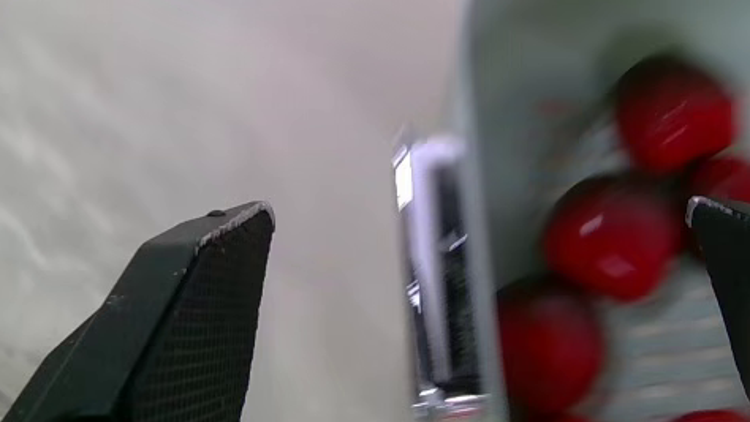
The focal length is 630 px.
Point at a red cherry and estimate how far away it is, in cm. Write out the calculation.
Position in the image: (674, 113)
Edges: (618, 133), (724, 87)
Apparent size = √((724 - 618)² + (133 - 87)²) = 116 px
Physical size ≈ 3.3 cm
Depth = focal length × physical size / apparent size = 630 × 3.3 / 116 = 17.9 cm
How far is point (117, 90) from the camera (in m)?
0.170
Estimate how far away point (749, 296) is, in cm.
8.5
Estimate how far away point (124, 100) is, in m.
0.169
